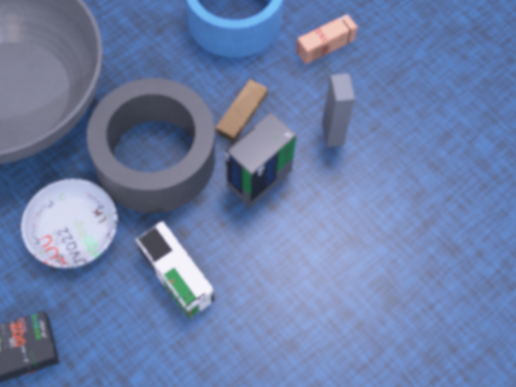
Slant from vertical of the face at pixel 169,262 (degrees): 90°
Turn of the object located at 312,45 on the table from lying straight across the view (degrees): 31°
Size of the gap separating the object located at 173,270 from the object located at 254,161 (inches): 2.7 inches
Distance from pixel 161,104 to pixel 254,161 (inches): 4.6 inches
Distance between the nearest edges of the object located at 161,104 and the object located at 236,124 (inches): 0.2 inches
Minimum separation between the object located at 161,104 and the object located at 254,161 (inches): 0.6 inches
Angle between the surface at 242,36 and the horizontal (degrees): 90°
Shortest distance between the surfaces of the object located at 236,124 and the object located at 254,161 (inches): 1.0 inches
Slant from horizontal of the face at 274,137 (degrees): 0°
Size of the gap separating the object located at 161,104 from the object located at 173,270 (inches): 0.8 inches
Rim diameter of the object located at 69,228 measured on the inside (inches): 3.0 inches
